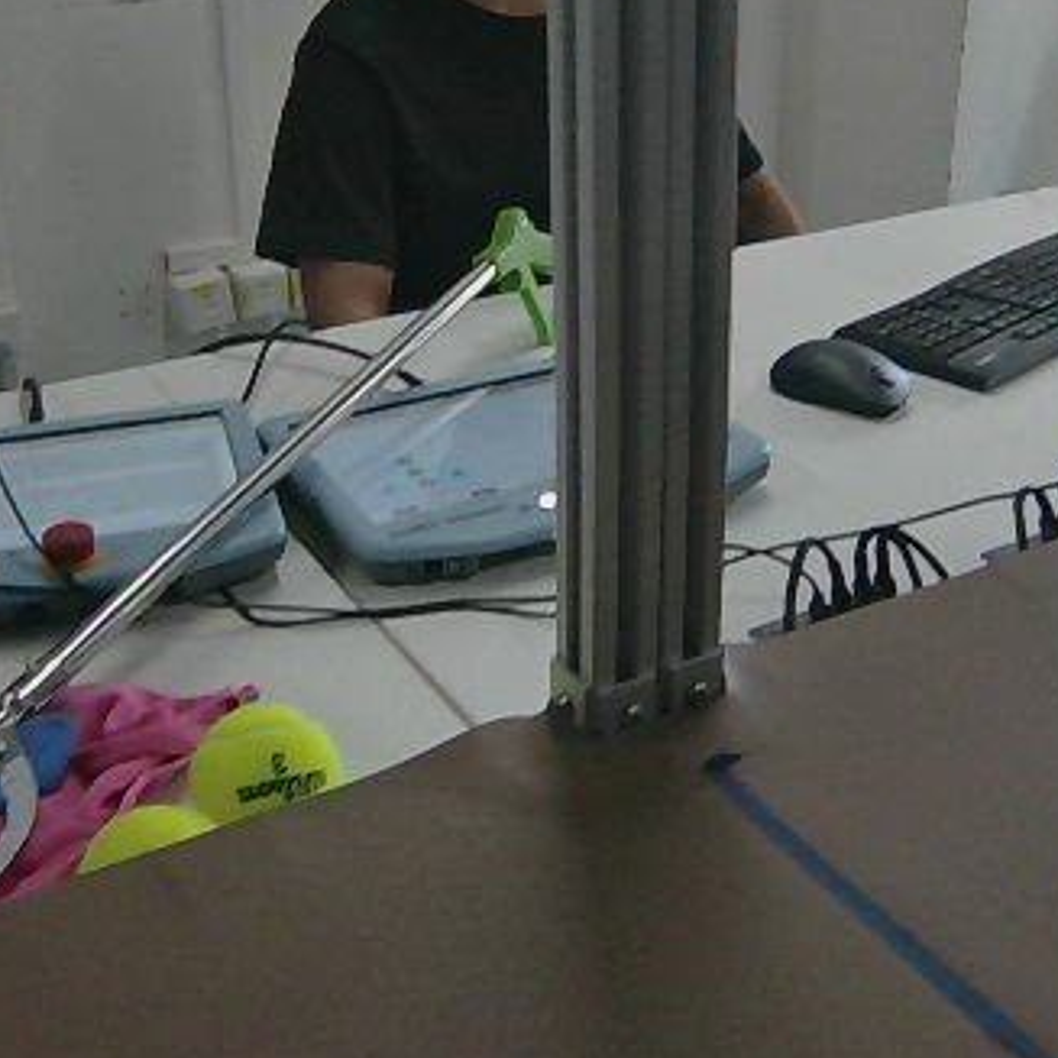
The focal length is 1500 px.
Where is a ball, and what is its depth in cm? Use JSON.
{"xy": [263, 758], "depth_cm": 66.0}
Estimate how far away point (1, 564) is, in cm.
87.5
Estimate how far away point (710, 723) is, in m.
0.60
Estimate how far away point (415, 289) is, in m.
1.51
